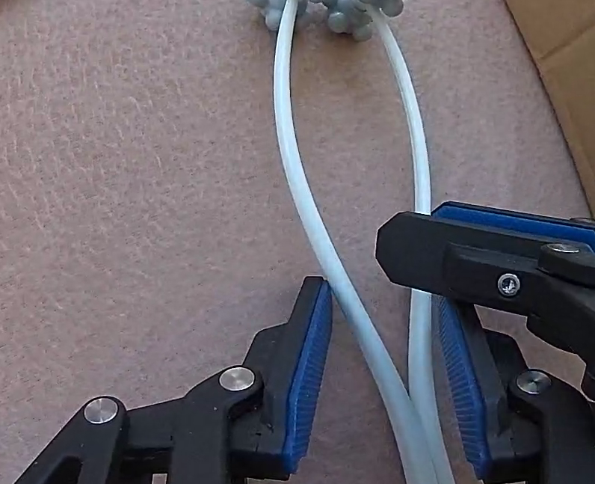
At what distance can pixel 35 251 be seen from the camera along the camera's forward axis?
109 millimetres

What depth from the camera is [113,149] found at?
0.394 ft

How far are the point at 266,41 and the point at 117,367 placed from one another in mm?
109

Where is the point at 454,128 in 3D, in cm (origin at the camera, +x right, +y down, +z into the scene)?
(5.8, -4.2, 16.1)

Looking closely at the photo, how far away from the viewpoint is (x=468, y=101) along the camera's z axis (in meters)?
0.166

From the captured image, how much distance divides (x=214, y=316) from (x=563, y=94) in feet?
0.564

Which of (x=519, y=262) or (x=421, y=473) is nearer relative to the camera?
(x=519, y=262)

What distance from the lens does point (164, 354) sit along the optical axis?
4.58 inches

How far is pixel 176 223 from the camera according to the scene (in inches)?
4.84

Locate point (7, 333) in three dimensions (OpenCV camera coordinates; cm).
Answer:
(-7.7, 2.6, 10.3)

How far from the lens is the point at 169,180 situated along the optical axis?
12.4 cm

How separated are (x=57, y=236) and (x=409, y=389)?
10.9 centimetres

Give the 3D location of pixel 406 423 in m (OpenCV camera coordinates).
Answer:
(0.030, 0.054, 0.126)

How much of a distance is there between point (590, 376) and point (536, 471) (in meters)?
0.019

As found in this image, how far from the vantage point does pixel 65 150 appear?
0.115 meters

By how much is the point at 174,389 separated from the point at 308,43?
116 millimetres

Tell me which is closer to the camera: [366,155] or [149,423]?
[149,423]

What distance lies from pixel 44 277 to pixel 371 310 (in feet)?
0.308

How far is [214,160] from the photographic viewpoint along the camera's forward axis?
5.09 inches

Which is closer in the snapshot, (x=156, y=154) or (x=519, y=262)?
(x=519, y=262)

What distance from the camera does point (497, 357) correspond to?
0.276ft
